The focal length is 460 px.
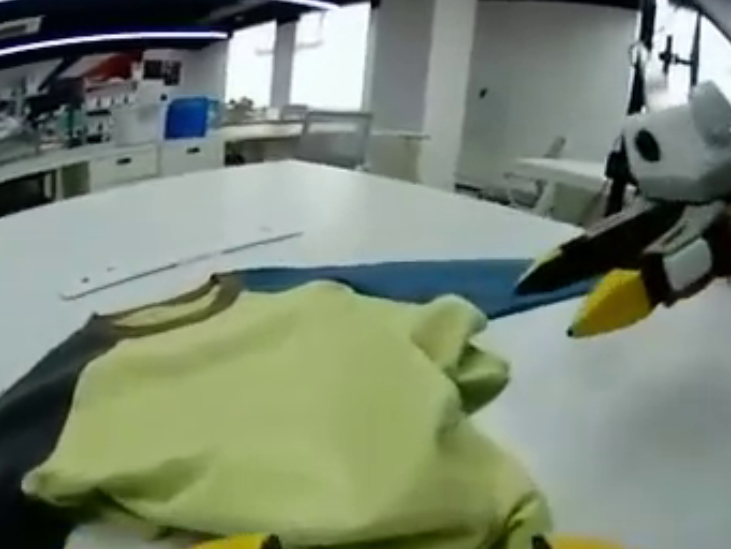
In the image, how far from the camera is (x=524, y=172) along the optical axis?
2.341 metres

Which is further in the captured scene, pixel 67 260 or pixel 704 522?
pixel 67 260

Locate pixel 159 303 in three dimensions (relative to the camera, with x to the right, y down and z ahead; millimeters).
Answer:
(-172, 19, 351)

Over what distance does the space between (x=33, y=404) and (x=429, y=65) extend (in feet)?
15.144

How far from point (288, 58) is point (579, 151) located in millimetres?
4329

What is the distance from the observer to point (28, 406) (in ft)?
0.685

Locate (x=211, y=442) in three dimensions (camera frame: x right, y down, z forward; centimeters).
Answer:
(-6.6, 6.8, 17.2)

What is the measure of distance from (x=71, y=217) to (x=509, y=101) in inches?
205.73

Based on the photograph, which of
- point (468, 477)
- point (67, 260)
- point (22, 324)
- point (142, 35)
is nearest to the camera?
point (468, 477)

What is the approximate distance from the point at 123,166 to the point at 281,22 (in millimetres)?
5444

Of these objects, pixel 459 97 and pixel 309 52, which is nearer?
pixel 459 97

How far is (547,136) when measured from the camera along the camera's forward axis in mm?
4756

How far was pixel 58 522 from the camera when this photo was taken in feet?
0.474

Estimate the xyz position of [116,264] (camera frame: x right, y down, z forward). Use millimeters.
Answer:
(-274, -20, 448)

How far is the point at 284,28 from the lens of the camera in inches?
246.56

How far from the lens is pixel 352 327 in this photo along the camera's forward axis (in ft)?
1.066

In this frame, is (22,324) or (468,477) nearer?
(468,477)

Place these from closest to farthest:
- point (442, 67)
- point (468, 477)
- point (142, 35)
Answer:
point (468, 477) → point (442, 67) → point (142, 35)

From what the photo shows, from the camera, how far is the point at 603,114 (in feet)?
14.034

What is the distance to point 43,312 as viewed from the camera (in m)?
0.341

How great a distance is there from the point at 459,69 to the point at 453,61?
0.155m

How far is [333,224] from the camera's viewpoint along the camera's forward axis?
24.09 inches

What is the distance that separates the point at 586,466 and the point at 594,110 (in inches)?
202.68
